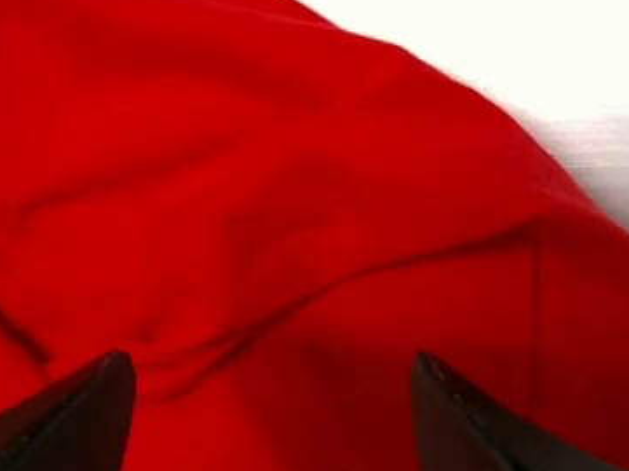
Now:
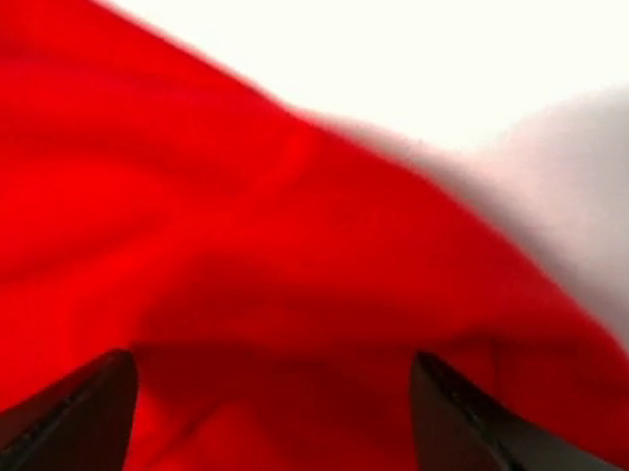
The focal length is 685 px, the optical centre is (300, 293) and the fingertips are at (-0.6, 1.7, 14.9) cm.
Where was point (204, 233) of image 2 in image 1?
[284, 155]
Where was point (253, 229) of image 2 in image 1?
[331, 151]
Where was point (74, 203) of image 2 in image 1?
[164, 123]
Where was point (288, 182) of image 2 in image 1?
[369, 108]
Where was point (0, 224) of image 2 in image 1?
[91, 140]
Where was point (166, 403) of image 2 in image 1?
[224, 314]
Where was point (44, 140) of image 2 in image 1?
[145, 64]
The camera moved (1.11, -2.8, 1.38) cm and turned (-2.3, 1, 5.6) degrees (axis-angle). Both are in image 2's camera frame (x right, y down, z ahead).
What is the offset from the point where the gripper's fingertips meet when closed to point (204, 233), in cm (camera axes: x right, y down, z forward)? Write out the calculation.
Match in image 1: (284, 155)
Lens distortion: small
Corrected for the turn = (284, 155) rotated by (2.3, -1, -5.6) degrees = (257, 129)
Shift in y = 129 - 233 = -104 px
Pixels from centre = 129 - 293 = -164 px
Depth = (focal length * move down - pixels from centre * move ahead) / shift = (685 * (-2.8) - (-164) * 1.38) / (-104) = (-1918 - (-226.32)) / (-104) = -1691.68 / (-104) = 16.3 cm
Right of the camera = (x - centre x) * depth / focal length = (204 - 300) * 16.3 / 685 = -2.3 cm
Down from the camera = (y - centre y) * depth / focal length = (233 - 293) * 16.3 / 685 = -1.4 cm
From the fingertips = (right, down, depth) - fingertips = (-2.3, -1.4, 16.3) - (-0.6, 1.7, 14.9) = (-1.7, -3.1, 1.4) cm
Would the fingertips close on that exact spot? no
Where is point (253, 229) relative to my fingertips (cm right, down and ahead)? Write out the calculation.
Match in image 1: (331, 151)
Lens distortion: small
Corrected for the turn = (331, 151) rotated by (2.3, -1, -5.6) degrees = (304, 120)
Shift in y = 120 - 229 = -109 px
Pixels from centre = 120 - 293 = -173 px
Depth = (focal length * move down - pixels from centre * move ahead) / shift = (685 * (-2.8) - (-173) * 1.38) / (-109) = (-1918 - (-238.74)) / (-109) = -1679.26 / (-109) = 15.4 cm
Right of the camera = (x - centre x) * depth / focal length = (253 - 300) * 15.4 / 685 = -1.1 cm
Down from the camera = (y - centre y) * depth / focal length = (229 - 293) * 15.4 / 685 = -1.4 cm
From the fingertips = (right, down, depth) - fingertips = (-1.1, -1.4, 15.4) - (-0.6, 1.7, 14.9) = (-0.5, -3.1, 0.5) cm
Would the fingertips close on that exact spot? no
